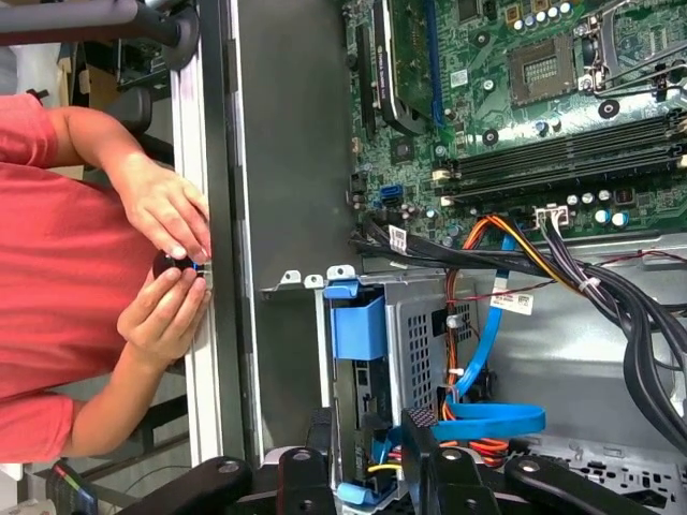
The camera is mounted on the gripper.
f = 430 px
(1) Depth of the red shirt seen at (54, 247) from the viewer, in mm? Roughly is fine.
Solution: 613 mm
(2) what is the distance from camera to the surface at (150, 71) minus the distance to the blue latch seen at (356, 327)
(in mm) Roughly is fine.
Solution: 1743 mm
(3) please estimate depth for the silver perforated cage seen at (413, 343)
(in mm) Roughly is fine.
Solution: 235 mm
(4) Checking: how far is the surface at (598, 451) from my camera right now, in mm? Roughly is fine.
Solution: 287 mm
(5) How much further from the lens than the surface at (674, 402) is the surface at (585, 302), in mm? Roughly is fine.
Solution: 76 mm
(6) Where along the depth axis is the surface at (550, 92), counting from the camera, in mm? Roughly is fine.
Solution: 288 mm
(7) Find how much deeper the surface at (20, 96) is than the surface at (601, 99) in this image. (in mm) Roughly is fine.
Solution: 375 mm
